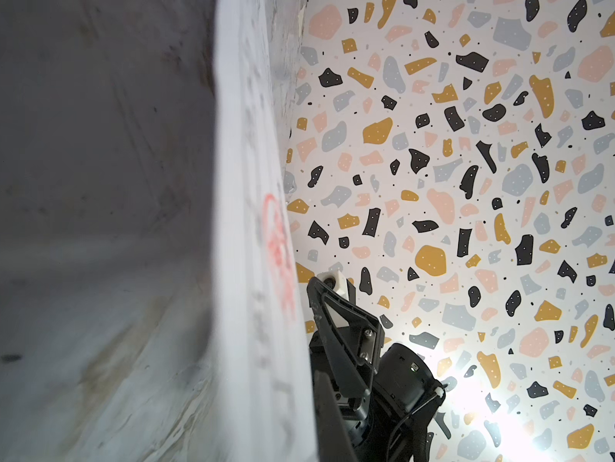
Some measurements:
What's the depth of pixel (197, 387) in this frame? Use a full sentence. In camera coordinates, pixel (197, 387) has a depth of 0.186 metres.
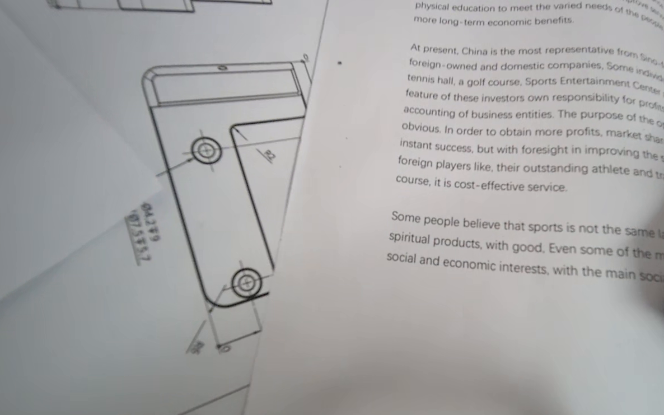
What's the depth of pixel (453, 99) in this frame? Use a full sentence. In camera coordinates, pixel (453, 99) has a depth of 0.137 metres.
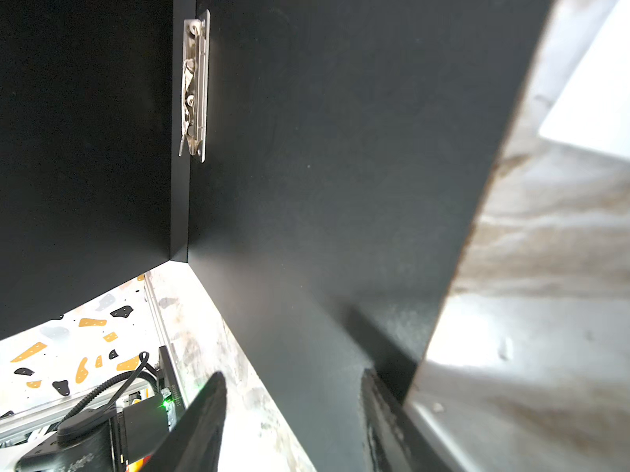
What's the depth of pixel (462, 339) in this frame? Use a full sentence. In camera coordinates, pixel (462, 339) has a depth of 0.075 metres.
